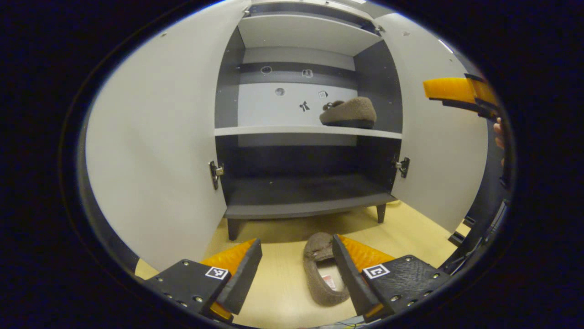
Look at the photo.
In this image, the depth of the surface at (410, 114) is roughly 10.9 in.
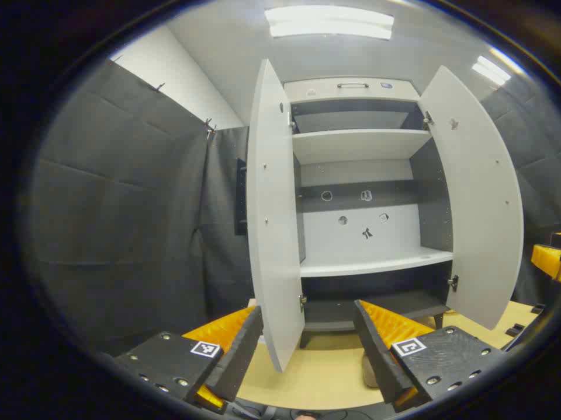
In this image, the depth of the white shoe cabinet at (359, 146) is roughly 24.4 in.
